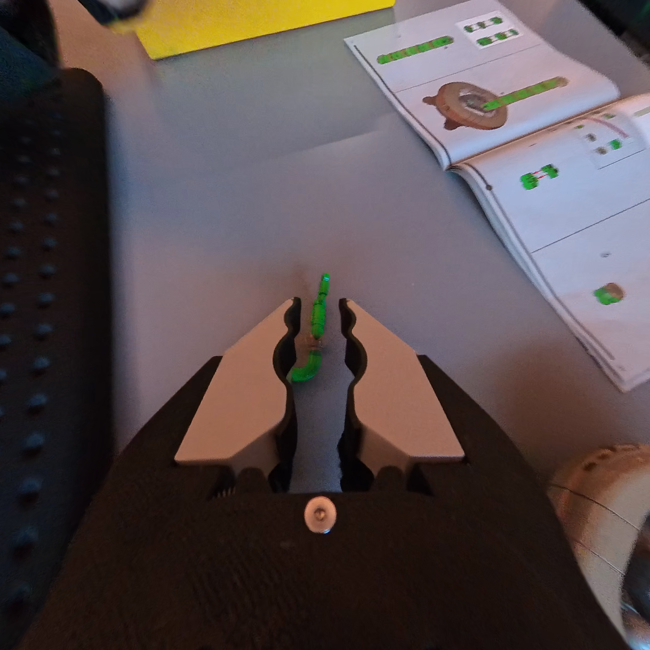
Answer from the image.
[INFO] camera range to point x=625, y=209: 7.9 inches
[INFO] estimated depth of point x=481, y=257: 7.7 inches
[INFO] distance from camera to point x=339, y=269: 7.7 inches
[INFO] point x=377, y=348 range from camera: 3.9 inches
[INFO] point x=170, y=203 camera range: 8.6 inches
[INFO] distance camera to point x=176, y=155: 9.2 inches
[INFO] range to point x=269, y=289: 7.6 inches
